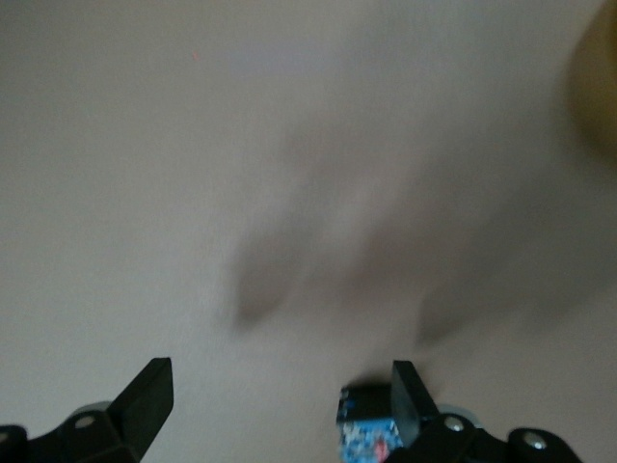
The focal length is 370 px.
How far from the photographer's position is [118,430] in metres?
0.111

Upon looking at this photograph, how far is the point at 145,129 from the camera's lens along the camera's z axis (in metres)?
0.179

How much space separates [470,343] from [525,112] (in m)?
0.105

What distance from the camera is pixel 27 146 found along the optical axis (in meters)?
0.189

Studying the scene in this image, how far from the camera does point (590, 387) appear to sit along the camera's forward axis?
169mm

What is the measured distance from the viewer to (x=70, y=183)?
7.43 inches

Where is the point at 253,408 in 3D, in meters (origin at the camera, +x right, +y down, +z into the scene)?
(-0.030, 0.092, 0.194)

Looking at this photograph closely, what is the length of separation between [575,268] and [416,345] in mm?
77

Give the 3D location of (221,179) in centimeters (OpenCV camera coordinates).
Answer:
(-4.3, -2.5, 17.8)

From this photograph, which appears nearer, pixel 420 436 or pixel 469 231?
pixel 420 436

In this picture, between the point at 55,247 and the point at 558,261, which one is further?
the point at 55,247

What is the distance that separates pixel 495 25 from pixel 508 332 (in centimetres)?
13.3

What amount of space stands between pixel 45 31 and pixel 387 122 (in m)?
0.169

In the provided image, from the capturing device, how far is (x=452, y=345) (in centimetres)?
17.5

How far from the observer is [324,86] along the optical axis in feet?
0.541

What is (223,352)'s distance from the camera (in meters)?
0.191

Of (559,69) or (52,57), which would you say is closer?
(559,69)

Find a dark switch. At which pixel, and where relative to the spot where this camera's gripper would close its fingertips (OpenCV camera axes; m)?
(365, 424), offset (0.035, 0.025, 0.000)
